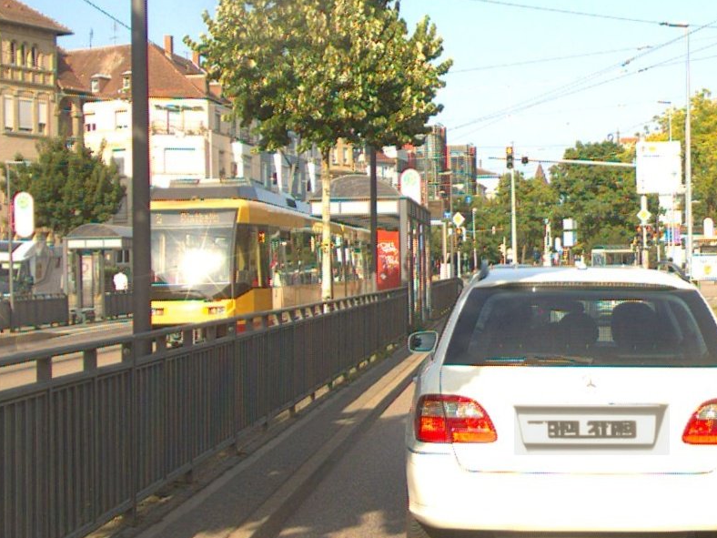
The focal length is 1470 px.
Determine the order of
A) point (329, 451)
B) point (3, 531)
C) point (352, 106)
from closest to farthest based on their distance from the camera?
point (3, 531)
point (329, 451)
point (352, 106)

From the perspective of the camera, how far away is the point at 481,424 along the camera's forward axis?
21.6 ft

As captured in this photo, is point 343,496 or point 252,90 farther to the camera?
point 252,90

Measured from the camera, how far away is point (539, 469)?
21.2 ft

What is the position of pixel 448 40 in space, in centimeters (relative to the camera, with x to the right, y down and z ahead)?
(125, -306, 2059)

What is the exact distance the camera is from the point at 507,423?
651 cm

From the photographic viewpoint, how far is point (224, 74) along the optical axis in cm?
1964

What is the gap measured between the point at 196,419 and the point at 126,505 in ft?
5.76

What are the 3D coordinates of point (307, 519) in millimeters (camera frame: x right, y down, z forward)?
(-300, 1423, 8879)

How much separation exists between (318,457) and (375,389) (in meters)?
5.87

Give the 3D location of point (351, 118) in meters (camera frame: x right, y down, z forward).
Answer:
(-0.08, -1.89, 19.58)

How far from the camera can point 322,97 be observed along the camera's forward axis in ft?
63.1

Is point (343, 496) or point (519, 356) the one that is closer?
point (519, 356)

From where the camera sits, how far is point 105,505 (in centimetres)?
734

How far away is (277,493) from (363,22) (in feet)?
36.7

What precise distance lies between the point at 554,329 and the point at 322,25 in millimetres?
11622

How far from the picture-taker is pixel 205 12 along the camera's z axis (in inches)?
777

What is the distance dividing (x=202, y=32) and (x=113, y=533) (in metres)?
12.6

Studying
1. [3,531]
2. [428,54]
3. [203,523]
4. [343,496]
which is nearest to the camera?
[3,531]

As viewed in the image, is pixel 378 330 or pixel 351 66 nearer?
pixel 351 66

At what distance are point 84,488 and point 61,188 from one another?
76.4m

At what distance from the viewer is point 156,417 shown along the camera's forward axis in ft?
27.7

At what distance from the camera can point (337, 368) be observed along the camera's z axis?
660 inches
